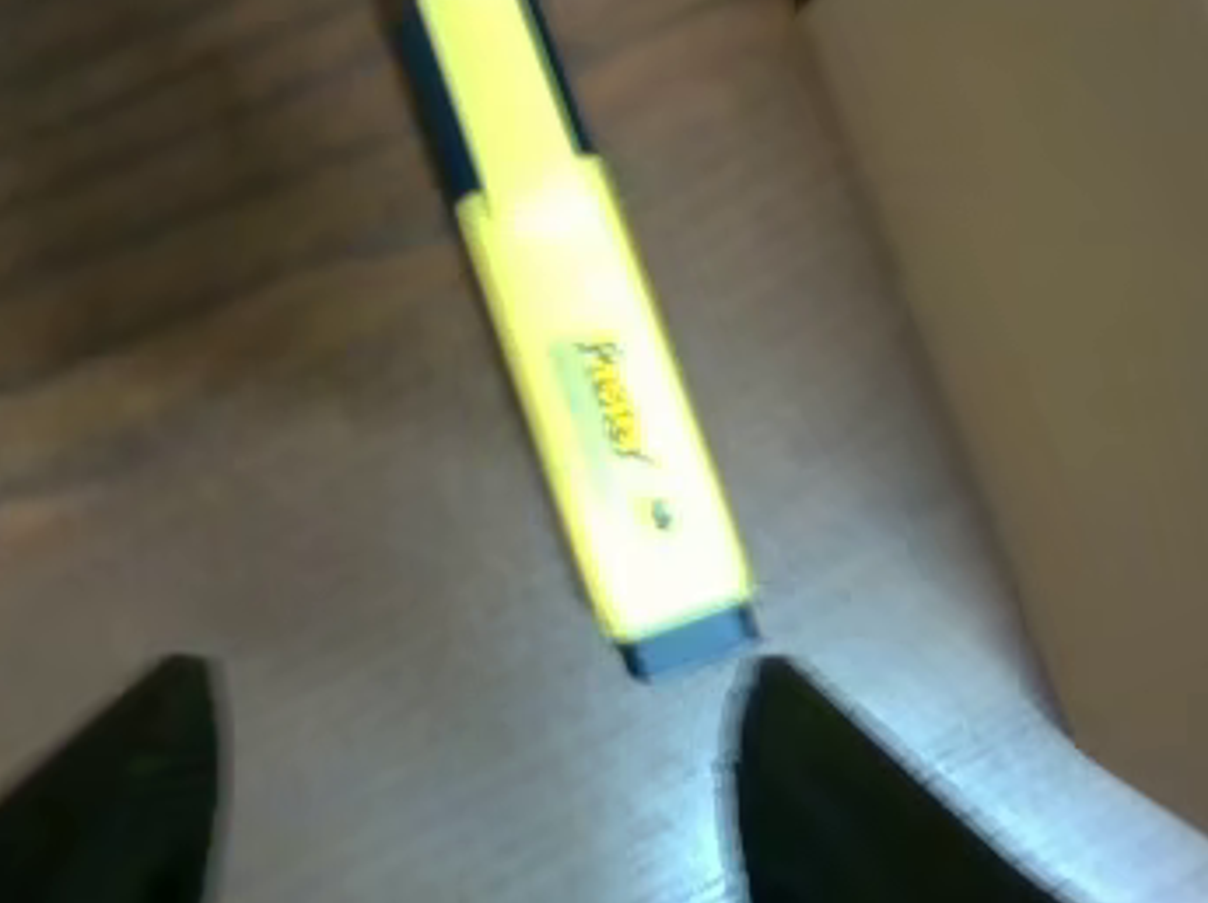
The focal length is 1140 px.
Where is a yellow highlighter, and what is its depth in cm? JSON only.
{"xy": [523, 173], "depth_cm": 18.0}
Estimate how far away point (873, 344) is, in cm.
19.4
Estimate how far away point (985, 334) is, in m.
0.171
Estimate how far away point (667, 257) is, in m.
0.194
